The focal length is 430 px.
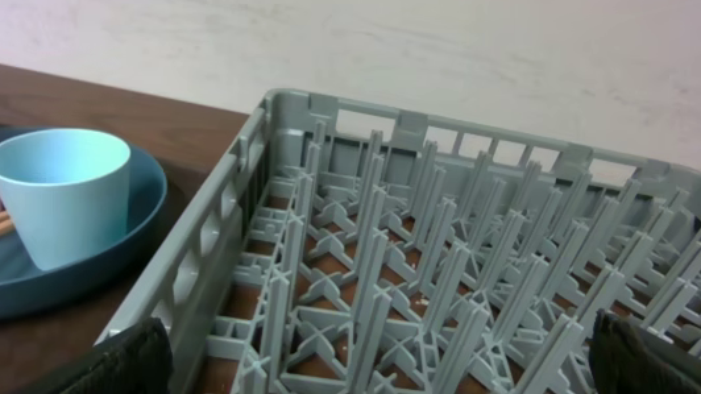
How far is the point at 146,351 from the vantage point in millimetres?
90

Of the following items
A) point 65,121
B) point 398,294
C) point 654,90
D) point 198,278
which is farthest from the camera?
point 654,90

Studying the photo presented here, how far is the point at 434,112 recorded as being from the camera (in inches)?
23.00

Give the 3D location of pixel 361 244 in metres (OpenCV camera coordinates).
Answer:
(0.010, 0.041, 0.370)

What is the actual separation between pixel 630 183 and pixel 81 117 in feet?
2.080

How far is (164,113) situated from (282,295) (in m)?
0.428

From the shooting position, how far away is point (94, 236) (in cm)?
28.7

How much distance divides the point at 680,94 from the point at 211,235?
0.613 metres

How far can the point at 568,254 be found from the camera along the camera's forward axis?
0.353 meters

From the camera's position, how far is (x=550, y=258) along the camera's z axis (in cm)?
41.6

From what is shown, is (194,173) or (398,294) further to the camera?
(194,173)

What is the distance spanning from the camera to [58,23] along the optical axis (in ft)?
1.871

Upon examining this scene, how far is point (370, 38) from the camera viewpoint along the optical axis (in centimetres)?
54.6

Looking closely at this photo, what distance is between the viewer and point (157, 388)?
0.308 feet

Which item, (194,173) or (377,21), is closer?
(194,173)

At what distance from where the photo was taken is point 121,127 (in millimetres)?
513

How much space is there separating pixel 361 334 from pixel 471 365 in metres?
0.095

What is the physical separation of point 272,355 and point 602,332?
0.198m

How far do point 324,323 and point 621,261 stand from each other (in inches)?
10.77

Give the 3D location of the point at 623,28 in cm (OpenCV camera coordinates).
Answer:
(34.0, -21.0, 51.2)

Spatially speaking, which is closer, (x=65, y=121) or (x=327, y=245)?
(x=327, y=245)

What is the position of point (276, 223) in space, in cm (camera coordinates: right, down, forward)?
(-6.6, 2.4, 38.6)

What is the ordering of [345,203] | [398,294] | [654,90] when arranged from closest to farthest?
[398,294] → [345,203] → [654,90]
